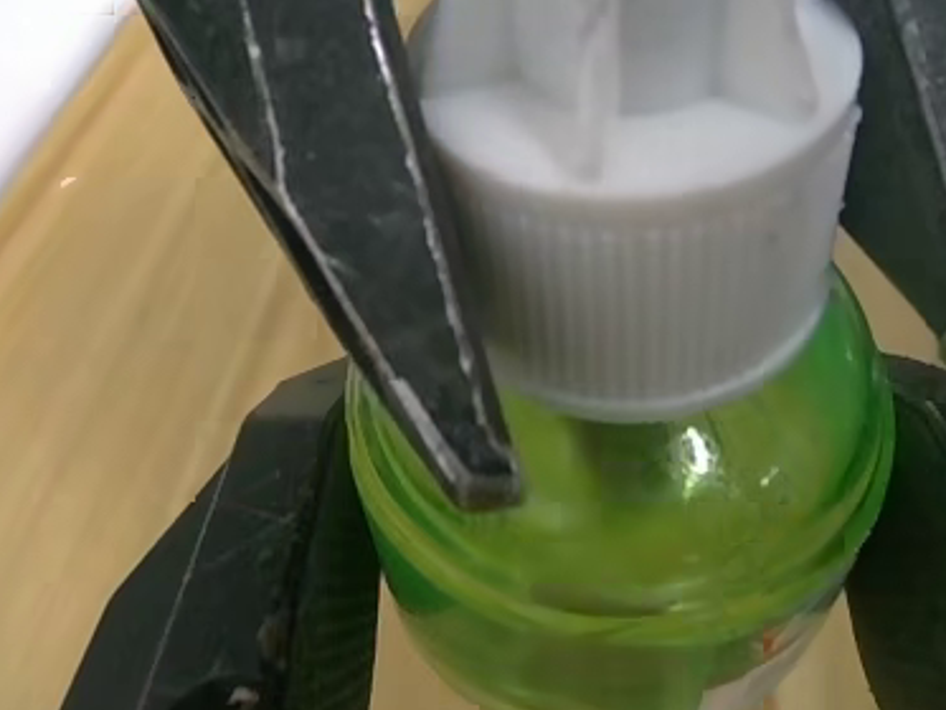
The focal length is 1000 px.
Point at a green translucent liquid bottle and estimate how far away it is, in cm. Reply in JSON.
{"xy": [625, 609], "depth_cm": 6.6}
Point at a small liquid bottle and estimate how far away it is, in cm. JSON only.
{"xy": [640, 64], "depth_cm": 5.4}
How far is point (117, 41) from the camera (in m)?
0.448
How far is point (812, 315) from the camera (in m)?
0.067
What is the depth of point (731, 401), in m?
0.066
